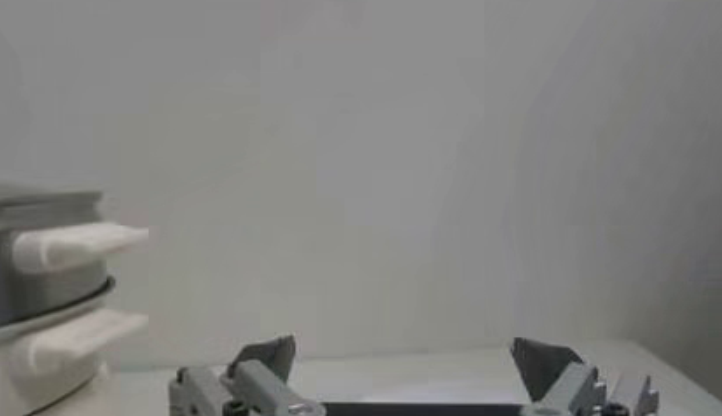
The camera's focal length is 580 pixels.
Prompt: Find the real distance, not the image one, between the point at x=233, y=154 and the point at x=387, y=299. Answer in centimetres.
Response: My estimate is 25.4 cm.

Prompt: At what distance from the camera does the point at x=233, y=154 appear? Answer in centimetres.
Response: The point at x=233, y=154 sits about 69.5 cm away.

Prompt: Range to the point at x=118, y=277? Answer in centimetres.
Response: Roughly 71.0 cm from the viewpoint.

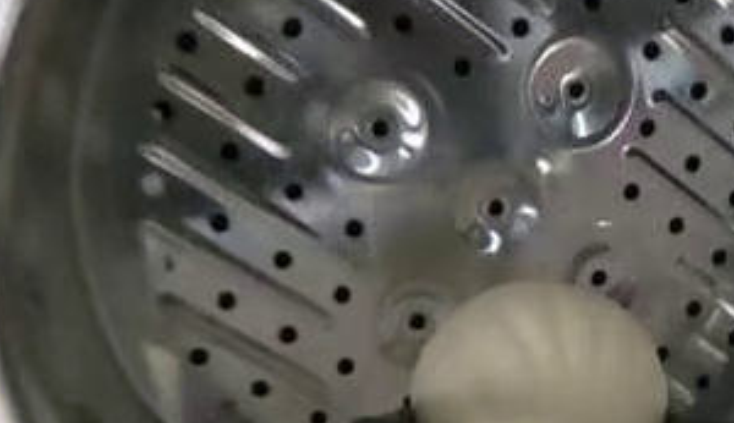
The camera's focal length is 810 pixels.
Prompt: Find the real distance, not the image one, between the steamer near x=250, y=155 and the point at x=617, y=81. Answer in centimetres.
Response: My estimate is 13.2 cm.

Prompt: At what distance from the camera does the point at x=277, y=172 appear? Answer in centimetres.
Response: The point at x=277, y=172 sits about 28.7 cm away.

Prompt: Range to the steamer near x=250, y=155? Answer in centimetres.
Response: Roughly 28.5 cm from the viewpoint.

